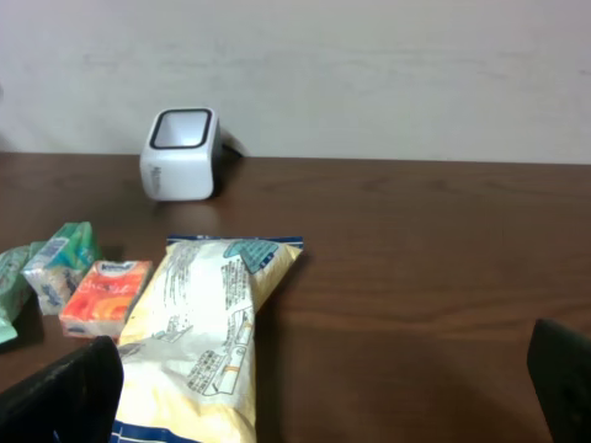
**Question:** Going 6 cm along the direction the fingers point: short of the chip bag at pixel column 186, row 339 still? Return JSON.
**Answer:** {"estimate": true}

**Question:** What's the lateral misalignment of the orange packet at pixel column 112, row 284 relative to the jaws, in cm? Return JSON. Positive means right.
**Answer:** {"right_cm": -16.9}

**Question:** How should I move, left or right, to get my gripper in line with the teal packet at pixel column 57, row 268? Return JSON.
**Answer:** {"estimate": "left"}

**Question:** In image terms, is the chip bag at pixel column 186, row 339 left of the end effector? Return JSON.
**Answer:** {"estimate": true}

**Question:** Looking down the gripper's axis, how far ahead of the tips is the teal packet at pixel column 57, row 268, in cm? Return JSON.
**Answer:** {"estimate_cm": 20.4}

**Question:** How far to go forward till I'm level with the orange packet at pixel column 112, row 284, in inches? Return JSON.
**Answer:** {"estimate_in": 8.0}

